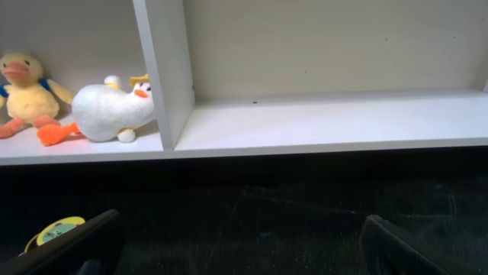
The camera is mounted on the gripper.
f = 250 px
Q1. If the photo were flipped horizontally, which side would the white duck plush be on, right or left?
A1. right

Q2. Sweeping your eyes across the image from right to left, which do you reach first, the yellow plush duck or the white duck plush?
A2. the white duck plush

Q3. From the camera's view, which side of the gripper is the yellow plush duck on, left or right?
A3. left

